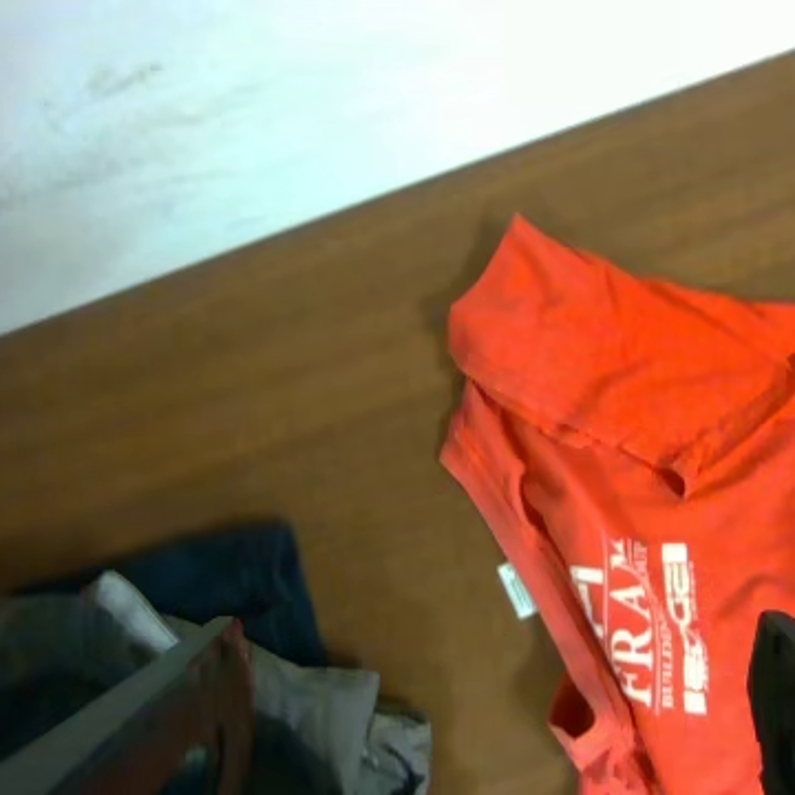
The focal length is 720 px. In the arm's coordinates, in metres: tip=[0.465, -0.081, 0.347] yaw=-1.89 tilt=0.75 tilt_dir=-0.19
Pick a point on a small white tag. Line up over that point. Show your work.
Small white tag: pixel (526, 608)
Going straight down, the gripper lands at: (569, 617)
Gap right in the picture ≈ -0.026 m
Gap up in the picture ≈ 0.005 m
Picture right, in the arm's axes = (cos(yaw), sin(yaw)) = (cos(-1.89), sin(-1.89)) = (-0.314, -0.949)
Picture up, in the arm's axes = (-sin(yaw), cos(yaw)) = (0.949, -0.314)
Move = gap right · picture right + gap up · picture up = -0.026 · (-0.314, -0.949) + 0.005 · (0.949, -0.314) = (0.013, 0.023) m
Goal = tip + move = (0.465, -0.081) + (0.013, 0.023) = (0.478, -0.058) m
Distance to move = √(0.013² + 0.023²) = 0.026 m
Already lined up (within 0.02 m)? 0.026 ≥ 0.02, so no
